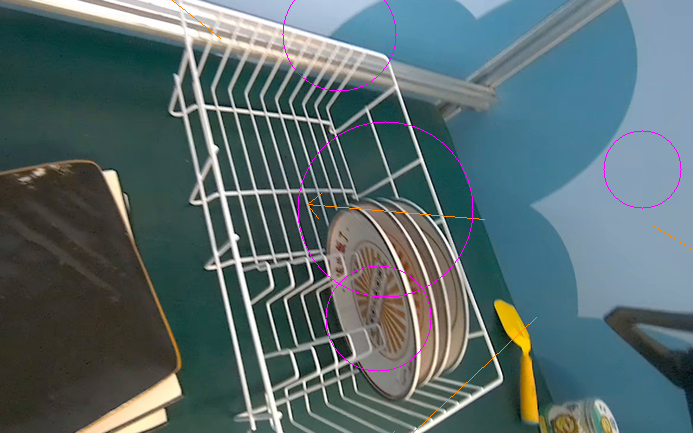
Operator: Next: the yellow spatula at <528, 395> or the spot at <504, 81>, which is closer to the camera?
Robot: yellow spatula at <528, 395>
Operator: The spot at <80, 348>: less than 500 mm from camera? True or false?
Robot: True.
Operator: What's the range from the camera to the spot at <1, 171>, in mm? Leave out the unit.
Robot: 310
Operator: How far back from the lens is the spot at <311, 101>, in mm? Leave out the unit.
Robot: 642
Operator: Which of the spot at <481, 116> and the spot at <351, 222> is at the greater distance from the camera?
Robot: spot at <481, 116>
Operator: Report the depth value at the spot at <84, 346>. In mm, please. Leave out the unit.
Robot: 280
